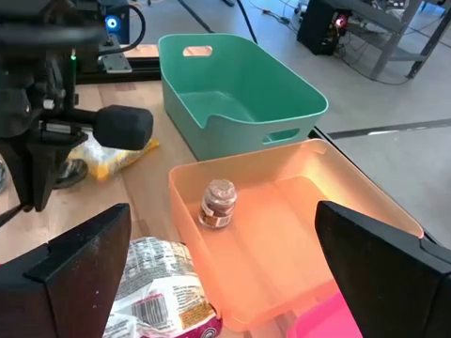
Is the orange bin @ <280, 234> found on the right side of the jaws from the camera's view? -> yes
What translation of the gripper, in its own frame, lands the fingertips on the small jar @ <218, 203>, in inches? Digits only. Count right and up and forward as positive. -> 0.3, -4.3, 8.8
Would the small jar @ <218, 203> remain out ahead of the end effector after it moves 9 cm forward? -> yes
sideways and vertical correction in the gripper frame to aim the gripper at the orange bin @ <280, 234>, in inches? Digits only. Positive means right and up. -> 3.6, -6.6
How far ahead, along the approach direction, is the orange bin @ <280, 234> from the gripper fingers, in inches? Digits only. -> 9.8
